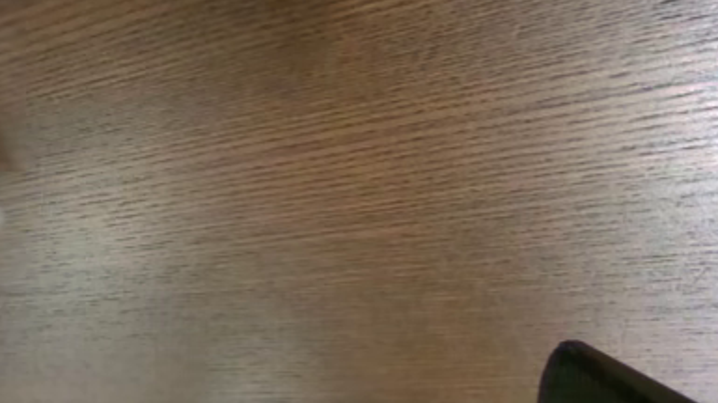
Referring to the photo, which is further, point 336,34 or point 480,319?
point 480,319

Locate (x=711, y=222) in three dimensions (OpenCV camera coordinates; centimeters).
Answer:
(8.5, 0.5, 16.4)

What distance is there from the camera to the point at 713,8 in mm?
129

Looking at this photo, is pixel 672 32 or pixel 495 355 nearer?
pixel 672 32

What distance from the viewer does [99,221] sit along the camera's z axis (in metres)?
0.18

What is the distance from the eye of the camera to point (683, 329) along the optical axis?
0.623 feet

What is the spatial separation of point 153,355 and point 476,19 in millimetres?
169

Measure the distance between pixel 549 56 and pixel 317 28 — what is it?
0.05 meters

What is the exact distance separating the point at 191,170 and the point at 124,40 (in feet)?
0.14

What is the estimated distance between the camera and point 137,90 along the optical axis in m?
0.15

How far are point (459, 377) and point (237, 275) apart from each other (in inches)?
3.23

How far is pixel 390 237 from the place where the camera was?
0.578 ft

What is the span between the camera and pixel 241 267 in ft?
0.62

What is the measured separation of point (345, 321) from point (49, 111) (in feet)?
0.37

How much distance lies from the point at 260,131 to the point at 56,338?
0.445 ft

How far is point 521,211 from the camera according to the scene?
0.546ft

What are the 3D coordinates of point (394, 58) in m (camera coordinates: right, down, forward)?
(0.008, -0.033, 0.140)

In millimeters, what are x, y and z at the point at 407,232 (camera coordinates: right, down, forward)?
(13, 8, 174)

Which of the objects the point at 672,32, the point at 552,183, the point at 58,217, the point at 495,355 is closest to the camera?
the point at 672,32

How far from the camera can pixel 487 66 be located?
0.460ft

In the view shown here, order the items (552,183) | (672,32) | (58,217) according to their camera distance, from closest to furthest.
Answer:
(672,32) → (552,183) → (58,217)

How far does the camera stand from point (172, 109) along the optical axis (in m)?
0.15

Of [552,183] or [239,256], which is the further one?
[239,256]
